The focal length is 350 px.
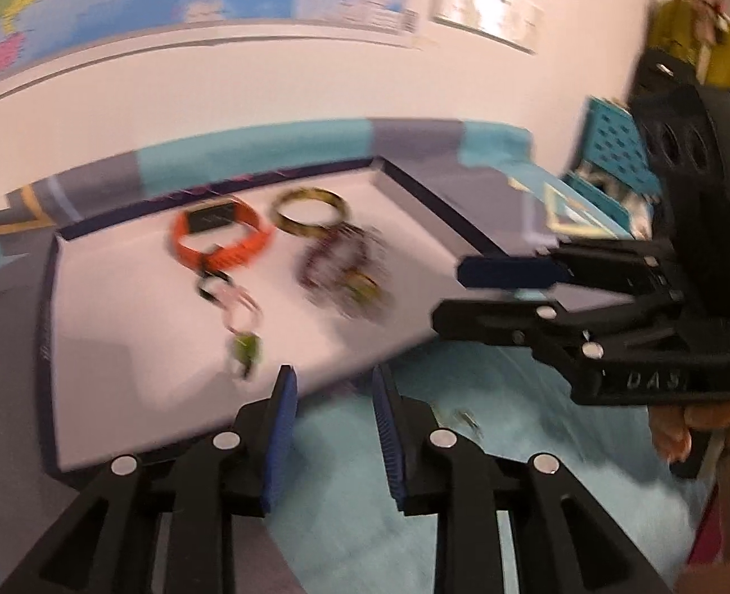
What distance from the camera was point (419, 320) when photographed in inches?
8.49

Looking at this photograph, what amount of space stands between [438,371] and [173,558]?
0.556 ft

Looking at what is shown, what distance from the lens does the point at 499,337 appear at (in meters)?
0.125

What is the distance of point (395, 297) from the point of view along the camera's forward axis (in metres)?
0.226

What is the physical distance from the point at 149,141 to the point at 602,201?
0.926 meters

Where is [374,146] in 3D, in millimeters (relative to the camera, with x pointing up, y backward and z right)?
(176, -380, 14)

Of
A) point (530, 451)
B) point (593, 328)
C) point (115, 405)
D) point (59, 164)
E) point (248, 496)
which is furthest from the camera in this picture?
point (59, 164)

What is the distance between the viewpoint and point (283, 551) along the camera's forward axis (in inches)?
4.44

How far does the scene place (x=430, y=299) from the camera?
23.1 centimetres

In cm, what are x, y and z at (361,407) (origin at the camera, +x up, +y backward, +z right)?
(-5.6, -16.9, -0.1)

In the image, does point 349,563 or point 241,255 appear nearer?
point 349,563

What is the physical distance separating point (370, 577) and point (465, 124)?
0.523 metres

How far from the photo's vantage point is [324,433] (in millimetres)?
155

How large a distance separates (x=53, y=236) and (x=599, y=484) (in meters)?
0.392

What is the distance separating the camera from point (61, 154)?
0.647ft

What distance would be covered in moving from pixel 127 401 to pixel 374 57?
392 mm

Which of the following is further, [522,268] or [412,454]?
[522,268]

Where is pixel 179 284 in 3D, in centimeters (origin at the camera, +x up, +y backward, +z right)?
(0.8, -19.7, -11.8)

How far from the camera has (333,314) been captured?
0.675 ft

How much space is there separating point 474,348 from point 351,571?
0.479ft

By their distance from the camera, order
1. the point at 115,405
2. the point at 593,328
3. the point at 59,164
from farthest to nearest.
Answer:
the point at 59,164, the point at 115,405, the point at 593,328

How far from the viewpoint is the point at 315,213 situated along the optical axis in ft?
0.906

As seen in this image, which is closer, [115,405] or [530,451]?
[115,405]
